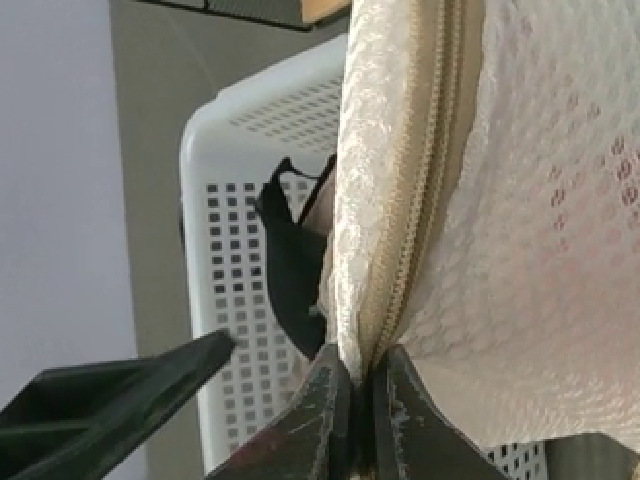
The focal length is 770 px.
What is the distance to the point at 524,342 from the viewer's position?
0.14m

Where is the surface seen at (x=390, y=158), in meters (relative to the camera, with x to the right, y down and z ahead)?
(0.012, -0.014, 0.127)

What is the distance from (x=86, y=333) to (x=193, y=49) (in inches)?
14.45

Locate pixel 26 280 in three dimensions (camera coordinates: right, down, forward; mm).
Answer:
(-329, 47, 889)

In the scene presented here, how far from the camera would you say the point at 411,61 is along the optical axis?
0.12m

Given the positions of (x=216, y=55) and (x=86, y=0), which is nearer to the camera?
(x=216, y=55)

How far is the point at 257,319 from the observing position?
0.57 metres

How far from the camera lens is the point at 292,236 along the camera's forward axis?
432 mm

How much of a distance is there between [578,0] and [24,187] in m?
0.85

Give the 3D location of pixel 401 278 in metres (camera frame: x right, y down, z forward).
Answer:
(0.014, 0.007, 0.128)

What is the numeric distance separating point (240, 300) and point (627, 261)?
0.44 m

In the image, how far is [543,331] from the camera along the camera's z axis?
0.461 ft

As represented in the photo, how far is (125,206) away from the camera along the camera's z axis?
3.013 ft

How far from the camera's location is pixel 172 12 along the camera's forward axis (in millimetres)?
798

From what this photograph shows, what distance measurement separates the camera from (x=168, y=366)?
20.0 centimetres

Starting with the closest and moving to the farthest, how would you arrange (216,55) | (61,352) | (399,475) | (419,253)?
(399,475)
(419,253)
(216,55)
(61,352)

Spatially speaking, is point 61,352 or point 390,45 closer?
point 390,45

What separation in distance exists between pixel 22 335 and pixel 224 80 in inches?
15.32

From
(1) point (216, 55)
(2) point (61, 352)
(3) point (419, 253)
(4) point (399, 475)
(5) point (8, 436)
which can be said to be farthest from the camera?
(2) point (61, 352)

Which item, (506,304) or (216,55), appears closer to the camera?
(506,304)

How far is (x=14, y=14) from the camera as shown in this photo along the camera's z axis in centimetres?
90.3

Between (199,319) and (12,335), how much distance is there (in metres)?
0.42

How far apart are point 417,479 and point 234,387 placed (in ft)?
1.60
